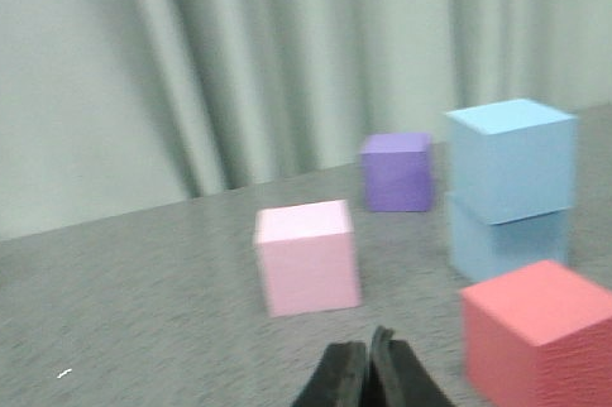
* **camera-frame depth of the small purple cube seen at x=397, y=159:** 563 millimeters.
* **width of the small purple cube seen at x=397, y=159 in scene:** 62 millimeters.
